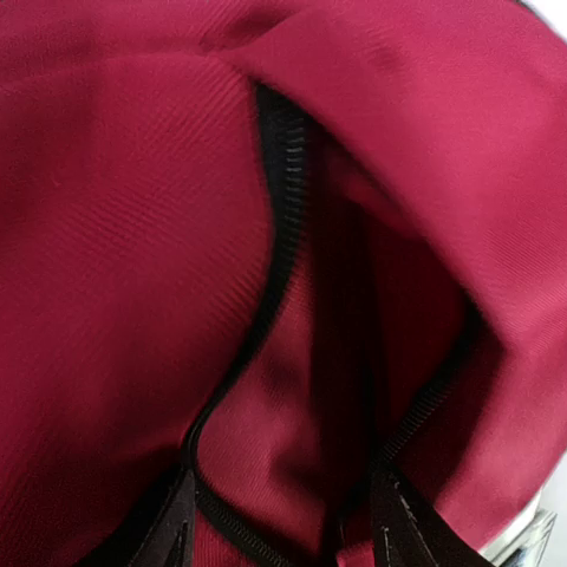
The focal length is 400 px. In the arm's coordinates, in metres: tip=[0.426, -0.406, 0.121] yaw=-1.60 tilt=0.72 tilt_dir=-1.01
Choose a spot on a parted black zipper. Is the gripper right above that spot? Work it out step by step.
Parted black zipper: pixel (281, 177)
Spot straight below the gripper: (270, 465)
Offset right in the picture ≈ -0.001 m
Offset up in the picture ≈ 0.074 m
Picture right, in the arm's axes = (cos(yaw), sin(yaw)) = (cos(-1.60), sin(-1.60)) = (-0.029, -1.000)
Picture up, in the arm's axes = (-sin(yaw), cos(yaw)) = (1.000, -0.029)
Move = offset right × picture right + offset up × picture up = -0.001 × (-0.029, -1.000) + 0.074 × (1.000, -0.029) = (0.074, -0.001) m
Target = tip + move = (0.426, -0.406) + (0.074, -0.001) = (0.500, -0.407) m
Distance to move = √(0.074² + (-0.001)²) = 0.074 m
Lined up (within 0.02 m)? 0.074 ≥ 0.02, so no
